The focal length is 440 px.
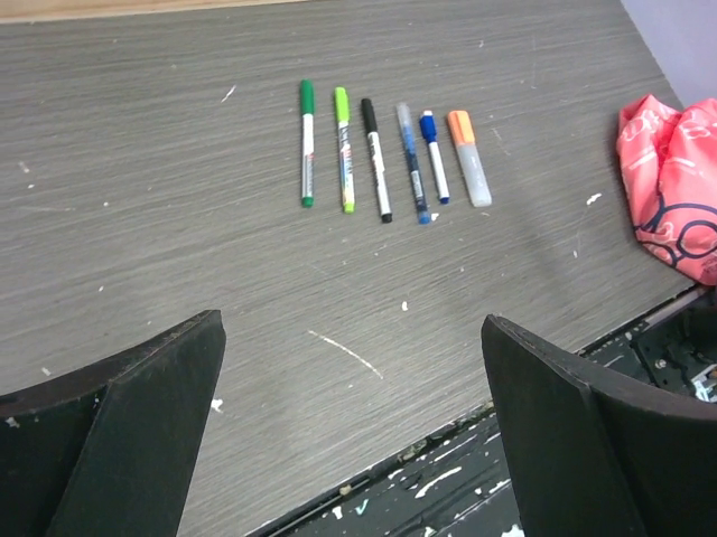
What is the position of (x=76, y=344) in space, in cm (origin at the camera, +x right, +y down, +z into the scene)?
(-21.2, 5.5, 32.7)

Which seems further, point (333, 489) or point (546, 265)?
point (546, 265)

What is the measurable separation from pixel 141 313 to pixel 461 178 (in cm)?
34.9

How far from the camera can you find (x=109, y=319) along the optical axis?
33.9 cm

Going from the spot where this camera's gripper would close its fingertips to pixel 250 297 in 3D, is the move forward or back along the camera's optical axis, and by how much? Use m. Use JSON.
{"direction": "forward", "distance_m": 0.229}

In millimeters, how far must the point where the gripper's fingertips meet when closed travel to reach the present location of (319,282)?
255

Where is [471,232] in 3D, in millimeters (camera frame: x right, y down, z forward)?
(121, -41, 474)

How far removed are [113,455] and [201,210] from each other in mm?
331

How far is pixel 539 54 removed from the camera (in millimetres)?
602

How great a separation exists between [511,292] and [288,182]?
0.258m

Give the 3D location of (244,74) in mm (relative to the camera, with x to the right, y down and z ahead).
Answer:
(-115, -198, 441)

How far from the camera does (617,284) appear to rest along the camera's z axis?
522 millimetres

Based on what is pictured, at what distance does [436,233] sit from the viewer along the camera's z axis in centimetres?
45.9

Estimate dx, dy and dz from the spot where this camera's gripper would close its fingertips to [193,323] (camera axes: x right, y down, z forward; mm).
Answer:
(-45, -2, -23)

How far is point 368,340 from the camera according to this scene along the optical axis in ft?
1.315

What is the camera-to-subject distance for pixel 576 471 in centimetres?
8.5

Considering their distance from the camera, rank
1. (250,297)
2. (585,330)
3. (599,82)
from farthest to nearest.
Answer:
(599,82) → (585,330) → (250,297)

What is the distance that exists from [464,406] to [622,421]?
362mm

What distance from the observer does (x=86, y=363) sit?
0.325 meters

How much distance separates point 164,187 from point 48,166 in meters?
0.089

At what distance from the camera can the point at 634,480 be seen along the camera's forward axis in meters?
0.067

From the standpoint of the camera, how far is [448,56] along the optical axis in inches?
21.37

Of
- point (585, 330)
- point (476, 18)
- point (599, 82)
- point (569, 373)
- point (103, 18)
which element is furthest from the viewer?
point (599, 82)

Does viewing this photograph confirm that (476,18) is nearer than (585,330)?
No

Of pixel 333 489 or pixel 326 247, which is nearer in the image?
pixel 333 489

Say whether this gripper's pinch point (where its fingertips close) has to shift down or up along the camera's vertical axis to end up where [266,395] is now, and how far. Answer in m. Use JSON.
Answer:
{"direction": "down", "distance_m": 0.086}

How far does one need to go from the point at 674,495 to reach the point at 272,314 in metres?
0.340
